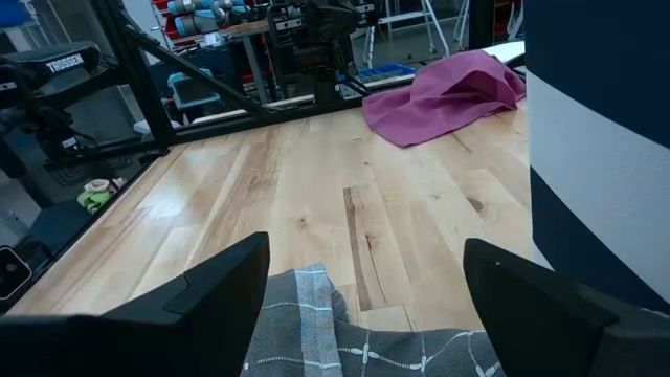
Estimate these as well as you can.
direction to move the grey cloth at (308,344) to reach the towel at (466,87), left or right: right
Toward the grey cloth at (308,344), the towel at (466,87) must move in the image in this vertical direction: down.
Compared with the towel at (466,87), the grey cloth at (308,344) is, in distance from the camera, closer.
